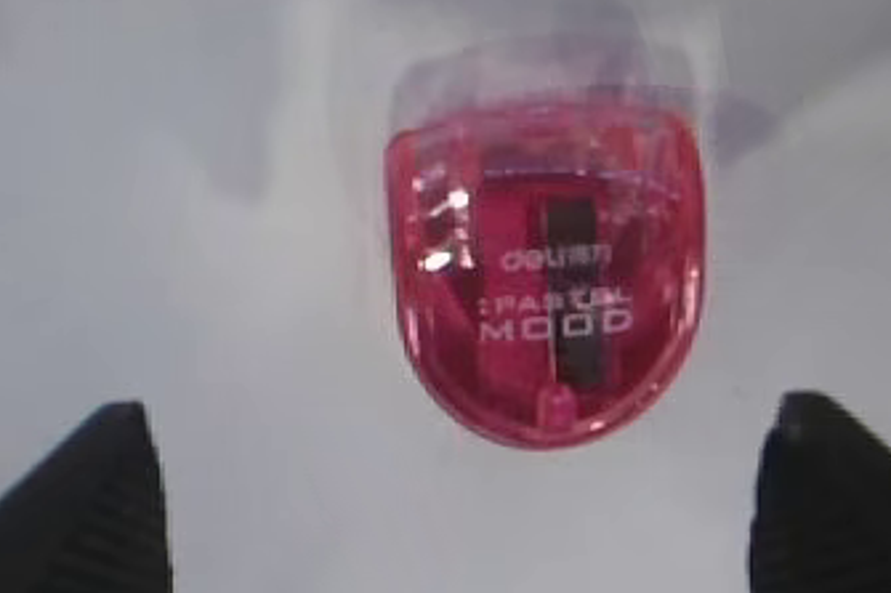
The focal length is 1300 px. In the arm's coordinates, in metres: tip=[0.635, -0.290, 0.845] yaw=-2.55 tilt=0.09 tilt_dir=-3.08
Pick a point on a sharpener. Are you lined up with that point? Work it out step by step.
Sharpener: at (549, 272)
Where the gripper would land: (430, 270)
Offset right in the picture: about 0.014 m
Offset up in the picture: about 0.001 m
Picture right, in the arm's axes = (cos(yaw), sin(yaw)) = (cos(-2.55), sin(-2.55)) = (-0.830, -0.558)
Picture up, in the arm's axes = (-sin(yaw), cos(yaw)) = (0.558, -0.830)
Move = offset right * picture right + offset up * picture up = 0.014 * (-0.830, -0.558) + 0.001 * (0.558, -0.830) = (-0.011, -0.009) m
New position = tip + move = (0.635, -0.290) + (-0.011, -0.009) = (0.624, -0.299) m
Length of the move = sqrt((-0.011)^2 + (-0.009)^2) = 0.014 m
Lined up (within 0.02 m)? 0.014 < 0.02, so yes
